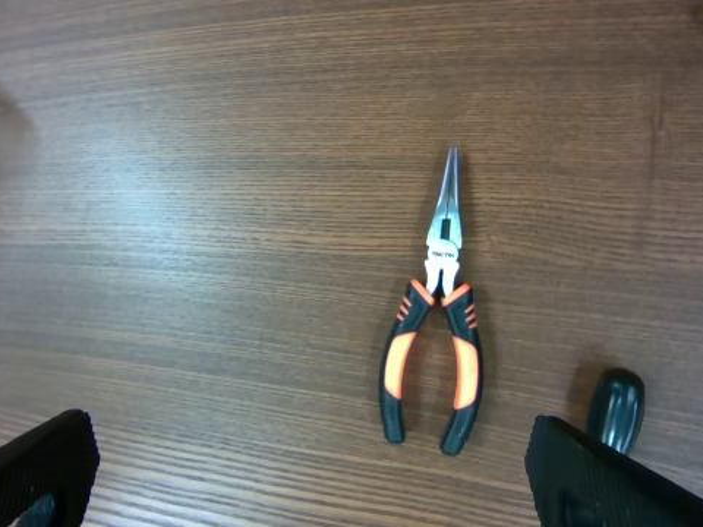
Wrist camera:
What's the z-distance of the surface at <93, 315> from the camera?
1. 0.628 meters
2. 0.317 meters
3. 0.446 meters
2
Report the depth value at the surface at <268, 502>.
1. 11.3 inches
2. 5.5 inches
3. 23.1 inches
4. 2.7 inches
1
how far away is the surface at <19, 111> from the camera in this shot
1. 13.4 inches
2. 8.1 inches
1
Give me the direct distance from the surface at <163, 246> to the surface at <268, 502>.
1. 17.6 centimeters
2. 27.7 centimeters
1
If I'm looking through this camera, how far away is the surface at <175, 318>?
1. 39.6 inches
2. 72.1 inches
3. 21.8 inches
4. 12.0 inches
4
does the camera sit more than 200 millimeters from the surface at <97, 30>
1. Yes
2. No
1
